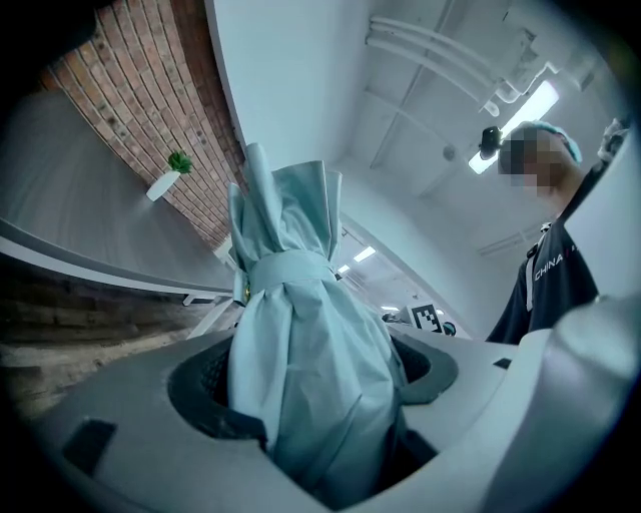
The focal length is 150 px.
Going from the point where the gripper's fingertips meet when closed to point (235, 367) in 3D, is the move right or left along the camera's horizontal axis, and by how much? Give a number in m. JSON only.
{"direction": "left", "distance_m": 0.053}

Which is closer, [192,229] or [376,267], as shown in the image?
[192,229]

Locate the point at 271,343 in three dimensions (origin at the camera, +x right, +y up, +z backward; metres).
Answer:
(-0.028, -0.051, -0.077)

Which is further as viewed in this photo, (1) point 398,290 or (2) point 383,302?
(2) point 383,302

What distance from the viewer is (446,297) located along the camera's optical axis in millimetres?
1802

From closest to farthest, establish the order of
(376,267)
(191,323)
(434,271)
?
(191,323), (434,271), (376,267)

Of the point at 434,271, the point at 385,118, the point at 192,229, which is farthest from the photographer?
the point at 434,271

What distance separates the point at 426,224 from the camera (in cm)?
205.6

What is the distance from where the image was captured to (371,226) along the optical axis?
1.967m

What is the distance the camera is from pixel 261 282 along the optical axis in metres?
0.102

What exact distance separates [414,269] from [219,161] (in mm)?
2431

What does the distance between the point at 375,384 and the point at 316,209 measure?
4.68 inches

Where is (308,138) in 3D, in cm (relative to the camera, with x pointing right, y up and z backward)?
(-11.8, 118.9, -134.0)

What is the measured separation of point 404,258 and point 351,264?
138.08 inches

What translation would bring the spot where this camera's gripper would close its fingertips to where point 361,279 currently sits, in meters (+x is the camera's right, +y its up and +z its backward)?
(1.598, -0.954, -5.688)

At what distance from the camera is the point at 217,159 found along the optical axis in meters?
0.887

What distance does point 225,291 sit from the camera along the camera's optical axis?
2.148ft

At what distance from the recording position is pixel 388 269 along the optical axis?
4154mm

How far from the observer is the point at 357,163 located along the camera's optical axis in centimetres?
224.3

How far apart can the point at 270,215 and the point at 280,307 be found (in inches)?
2.59

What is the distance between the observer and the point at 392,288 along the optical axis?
187.85 inches

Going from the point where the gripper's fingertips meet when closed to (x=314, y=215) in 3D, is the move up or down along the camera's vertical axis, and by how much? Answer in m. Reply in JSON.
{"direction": "up", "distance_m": 0.083}

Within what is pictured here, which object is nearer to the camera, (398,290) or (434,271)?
(434,271)

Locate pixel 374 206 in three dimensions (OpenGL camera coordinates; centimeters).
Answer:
(77.0, 67.1, -204.9)

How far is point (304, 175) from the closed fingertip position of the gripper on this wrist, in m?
0.117

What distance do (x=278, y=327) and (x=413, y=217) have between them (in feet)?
8.274

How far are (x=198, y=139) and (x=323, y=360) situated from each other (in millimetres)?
1244
